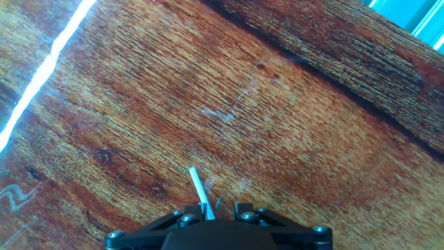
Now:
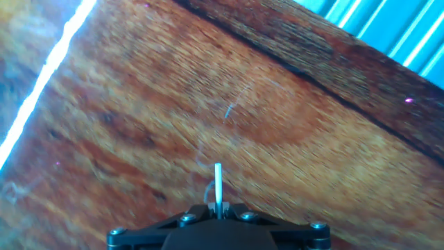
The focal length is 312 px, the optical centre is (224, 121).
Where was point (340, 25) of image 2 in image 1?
[435, 46]
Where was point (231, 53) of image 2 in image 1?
[277, 77]
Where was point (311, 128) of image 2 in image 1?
[386, 186]
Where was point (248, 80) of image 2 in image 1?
[300, 114]
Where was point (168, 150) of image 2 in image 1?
[183, 202]
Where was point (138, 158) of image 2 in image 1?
[144, 212]
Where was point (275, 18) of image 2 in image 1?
[344, 31]
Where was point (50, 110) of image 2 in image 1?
[29, 142]
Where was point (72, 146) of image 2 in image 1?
[57, 191]
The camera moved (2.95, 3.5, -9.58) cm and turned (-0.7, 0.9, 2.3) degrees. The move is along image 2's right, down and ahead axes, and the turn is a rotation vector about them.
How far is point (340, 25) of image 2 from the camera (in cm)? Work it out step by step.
Match in image 1: (435, 46)
Lens distortion: small
Corrected for the turn = (435, 46) rotated by (0.7, -0.9, -2.3) degrees = (425, 34)
Parallax in x = 425 - 340 = 85 px
Pixels from centre = 425 - 224 = 201 px
Depth = (focal length * move right - pixels from centre * move ahead) / parallax = (312 * 2.95 - 201 * (-9.58)) / 85 = (920.4 - (-1925.58)) / 85 = 2845.98 / 85 = 33.5 cm
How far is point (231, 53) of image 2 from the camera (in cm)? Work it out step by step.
Match in image 1: (277, 77)
Lens distortion: small
Corrected for the turn = (277, 77) rotated by (0.7, -0.9, -2.3) degrees = (270, 71)
Parallax in x = 270 - 231 = 39 px
Pixels from centre = 270 - 224 = 46 px
Depth = (focal length * move right - pixels from centre * move ahead) / parallax = (312 * 2.95 - 46 * (-9.58)) / 39 = (920.4 - (-440.68)) / 39 = 1361.08 / 39 = 34.9 cm
